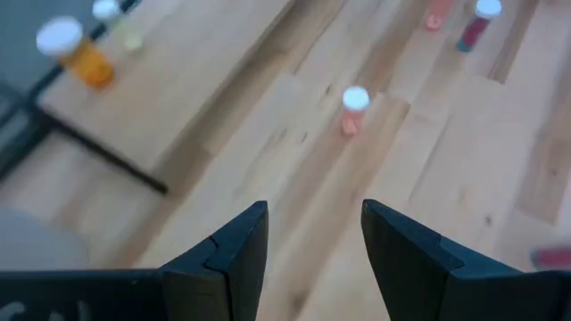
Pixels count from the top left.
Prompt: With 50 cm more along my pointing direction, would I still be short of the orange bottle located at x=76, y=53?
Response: No.

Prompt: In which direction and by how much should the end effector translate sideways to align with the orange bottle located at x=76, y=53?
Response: Left: 246 mm.

